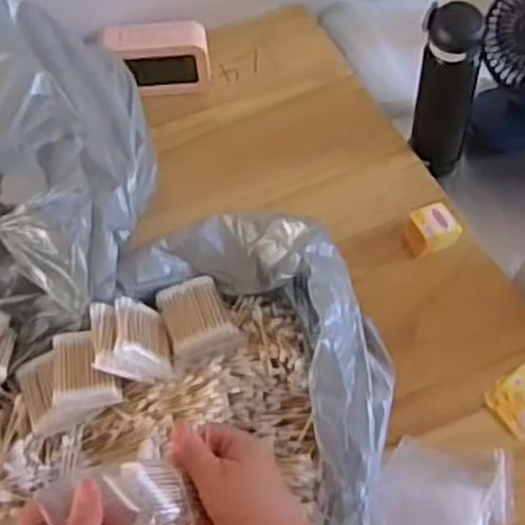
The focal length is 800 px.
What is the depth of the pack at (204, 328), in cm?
73.6
